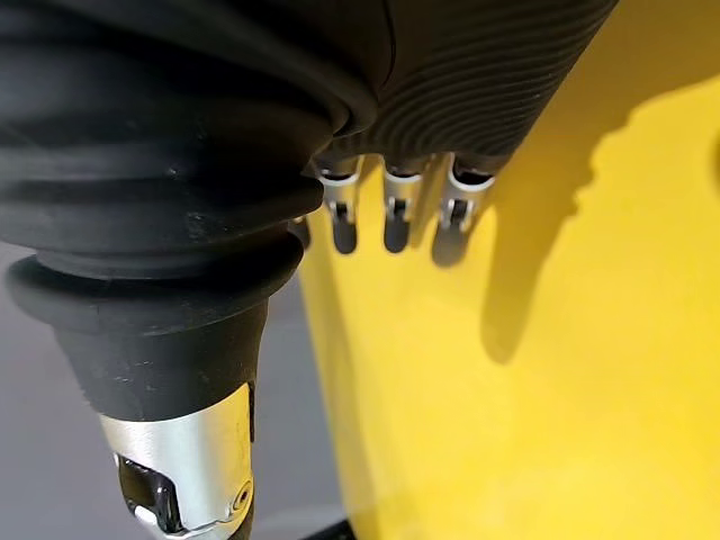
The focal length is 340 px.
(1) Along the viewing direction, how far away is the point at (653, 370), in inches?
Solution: about 4.5 inches
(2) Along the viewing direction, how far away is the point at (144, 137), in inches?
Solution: about 1.7 inches
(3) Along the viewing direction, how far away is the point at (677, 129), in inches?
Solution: about 3.9 inches
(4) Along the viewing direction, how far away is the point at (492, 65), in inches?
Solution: about 2.7 inches
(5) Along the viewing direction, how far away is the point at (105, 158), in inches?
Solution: about 1.8 inches
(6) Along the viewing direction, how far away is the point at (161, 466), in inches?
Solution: about 3.1 inches
